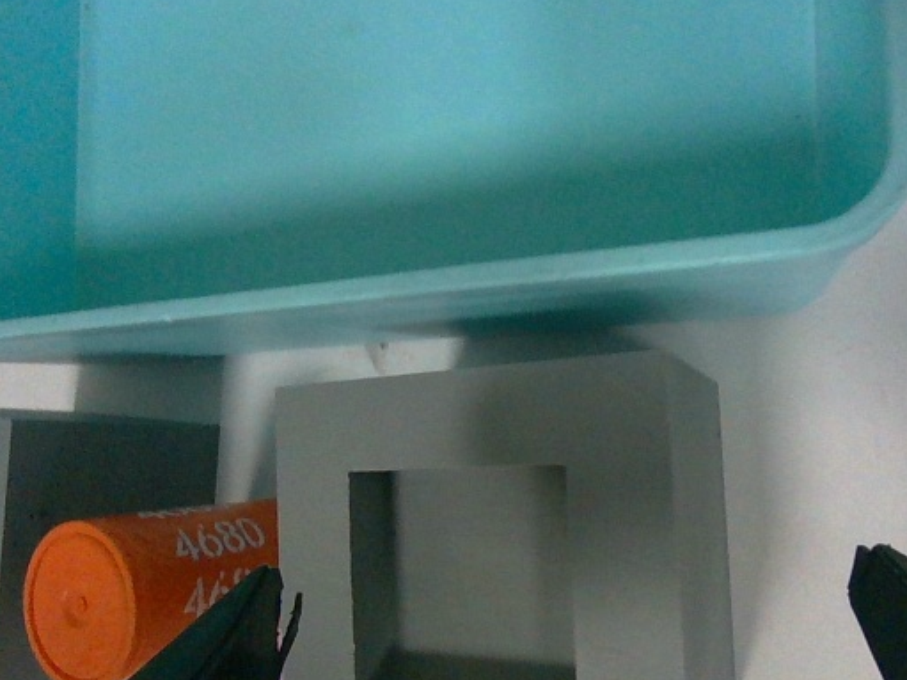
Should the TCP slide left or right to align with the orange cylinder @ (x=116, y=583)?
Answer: left
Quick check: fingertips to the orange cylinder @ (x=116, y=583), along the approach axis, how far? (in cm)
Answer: 6.2
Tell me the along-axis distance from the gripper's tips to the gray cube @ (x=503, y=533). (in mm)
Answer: 43
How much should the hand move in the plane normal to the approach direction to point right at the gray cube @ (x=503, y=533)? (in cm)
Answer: 0.4 left, then 2.9 down
